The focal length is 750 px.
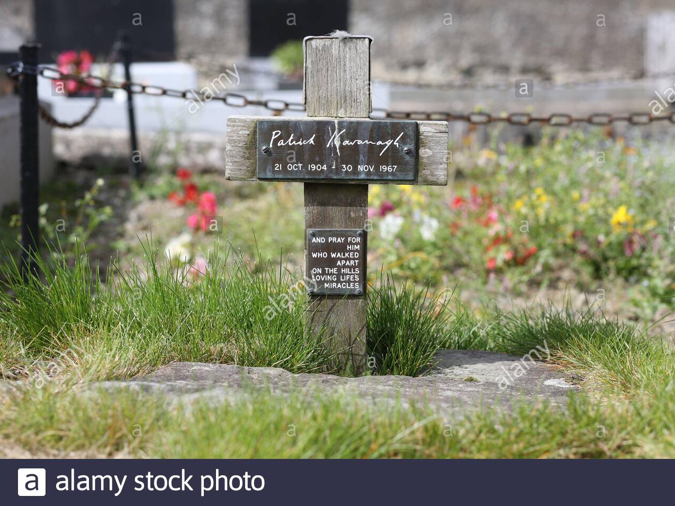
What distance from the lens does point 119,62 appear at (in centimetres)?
1009

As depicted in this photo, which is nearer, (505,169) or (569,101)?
(505,169)

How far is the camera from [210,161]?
8.15m

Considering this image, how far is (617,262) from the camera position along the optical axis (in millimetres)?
5573

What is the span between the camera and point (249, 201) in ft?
24.2

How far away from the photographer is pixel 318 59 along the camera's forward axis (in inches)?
122

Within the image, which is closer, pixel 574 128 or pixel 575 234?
pixel 575 234

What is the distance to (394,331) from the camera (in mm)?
3330

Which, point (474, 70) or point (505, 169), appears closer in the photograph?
point (505, 169)

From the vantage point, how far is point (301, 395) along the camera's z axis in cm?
264

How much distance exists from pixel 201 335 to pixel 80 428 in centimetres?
81

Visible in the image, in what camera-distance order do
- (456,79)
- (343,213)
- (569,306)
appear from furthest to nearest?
(456,79) > (569,306) > (343,213)

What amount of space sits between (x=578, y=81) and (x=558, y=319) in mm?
8299

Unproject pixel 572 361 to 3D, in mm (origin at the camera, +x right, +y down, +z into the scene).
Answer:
(1036, 481, 3328)

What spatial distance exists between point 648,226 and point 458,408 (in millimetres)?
3546

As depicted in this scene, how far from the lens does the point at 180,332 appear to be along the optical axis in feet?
10.2

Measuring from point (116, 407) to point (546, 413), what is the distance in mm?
1417

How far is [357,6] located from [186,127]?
434cm

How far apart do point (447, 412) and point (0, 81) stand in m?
8.92

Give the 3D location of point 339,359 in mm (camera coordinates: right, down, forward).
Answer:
(9, 447, 3154)

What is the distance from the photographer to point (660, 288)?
507 centimetres

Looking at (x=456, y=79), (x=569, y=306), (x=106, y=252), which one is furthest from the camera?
(x=456, y=79)

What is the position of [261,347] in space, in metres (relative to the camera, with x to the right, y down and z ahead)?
(-0.31, 0.39, 3.07)
